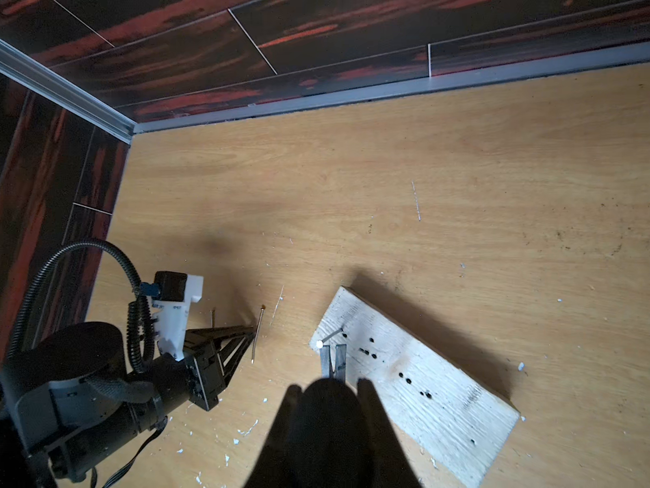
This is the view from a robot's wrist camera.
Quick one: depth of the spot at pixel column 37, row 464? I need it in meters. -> ~0.196 m.
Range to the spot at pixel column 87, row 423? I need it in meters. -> ~0.215 m.
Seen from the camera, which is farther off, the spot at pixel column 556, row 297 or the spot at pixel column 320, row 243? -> The spot at pixel column 320, row 243.
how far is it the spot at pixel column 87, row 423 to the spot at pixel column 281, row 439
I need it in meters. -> ~0.245 m.
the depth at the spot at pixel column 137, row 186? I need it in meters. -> ~0.574 m.
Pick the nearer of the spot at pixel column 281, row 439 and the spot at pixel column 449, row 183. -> The spot at pixel column 281, row 439.
